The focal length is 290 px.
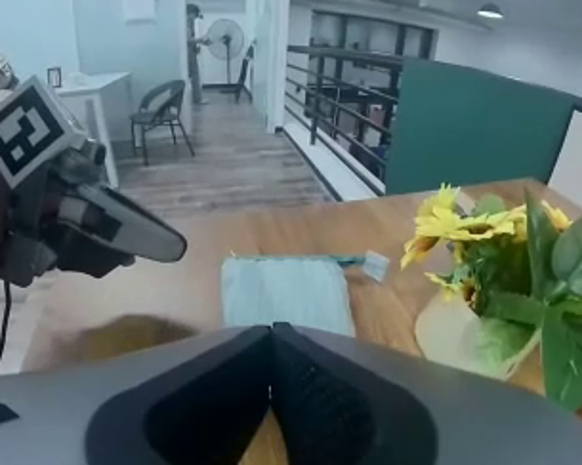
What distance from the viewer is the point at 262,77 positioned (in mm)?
3039

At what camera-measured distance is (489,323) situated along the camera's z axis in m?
0.196

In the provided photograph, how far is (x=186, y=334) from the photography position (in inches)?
10.58

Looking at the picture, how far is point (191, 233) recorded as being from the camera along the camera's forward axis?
398 millimetres

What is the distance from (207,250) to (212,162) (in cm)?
217.8

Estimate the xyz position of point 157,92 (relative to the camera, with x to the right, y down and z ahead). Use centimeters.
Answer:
(-114.3, -117.4, 210.4)

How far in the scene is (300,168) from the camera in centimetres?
240.1

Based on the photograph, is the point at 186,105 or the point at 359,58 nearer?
the point at 359,58

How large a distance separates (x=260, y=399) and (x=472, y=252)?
0.207 meters

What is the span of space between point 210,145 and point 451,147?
230.1cm

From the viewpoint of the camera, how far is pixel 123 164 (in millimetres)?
2211

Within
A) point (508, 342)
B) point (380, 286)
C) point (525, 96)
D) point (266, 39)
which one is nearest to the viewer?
point (508, 342)

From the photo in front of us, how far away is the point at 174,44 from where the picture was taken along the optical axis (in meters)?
2.155

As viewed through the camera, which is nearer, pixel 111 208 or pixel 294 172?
pixel 111 208

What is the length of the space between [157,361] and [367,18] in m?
5.211

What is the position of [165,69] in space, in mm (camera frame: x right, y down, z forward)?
(-1182, -1503, 2258)

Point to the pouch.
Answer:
(285, 288)

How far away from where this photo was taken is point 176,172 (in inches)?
86.12
